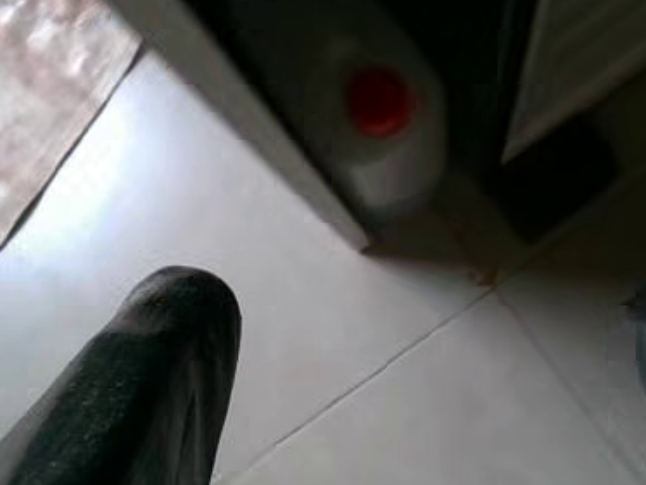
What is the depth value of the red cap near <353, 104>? 0.443 meters.
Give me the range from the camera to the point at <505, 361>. 0.643 meters.
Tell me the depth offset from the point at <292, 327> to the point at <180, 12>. -0.475 meters.
